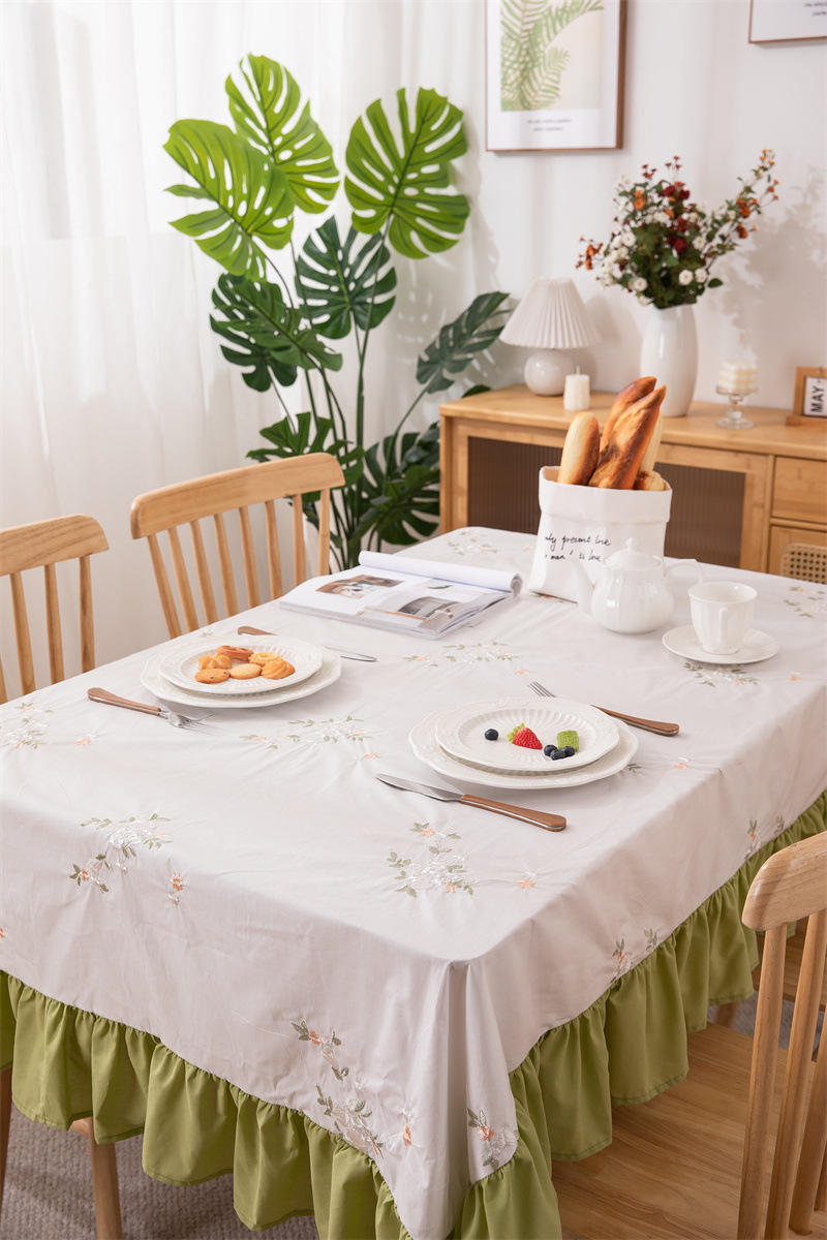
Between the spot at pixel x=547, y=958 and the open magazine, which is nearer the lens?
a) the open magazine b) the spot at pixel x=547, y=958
b

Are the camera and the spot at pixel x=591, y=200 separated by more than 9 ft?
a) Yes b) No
a

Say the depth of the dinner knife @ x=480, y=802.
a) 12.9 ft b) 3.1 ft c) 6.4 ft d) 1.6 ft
c

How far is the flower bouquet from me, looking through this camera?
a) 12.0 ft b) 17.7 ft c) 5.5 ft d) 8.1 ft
a

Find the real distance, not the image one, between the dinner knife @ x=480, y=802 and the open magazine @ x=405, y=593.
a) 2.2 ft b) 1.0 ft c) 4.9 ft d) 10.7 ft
a

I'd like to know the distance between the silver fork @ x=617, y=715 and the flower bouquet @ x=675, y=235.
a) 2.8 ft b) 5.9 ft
b

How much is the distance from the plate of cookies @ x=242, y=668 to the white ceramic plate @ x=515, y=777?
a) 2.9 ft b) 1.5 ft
b

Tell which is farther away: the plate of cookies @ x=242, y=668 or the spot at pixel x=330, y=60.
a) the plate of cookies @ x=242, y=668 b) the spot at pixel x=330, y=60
b

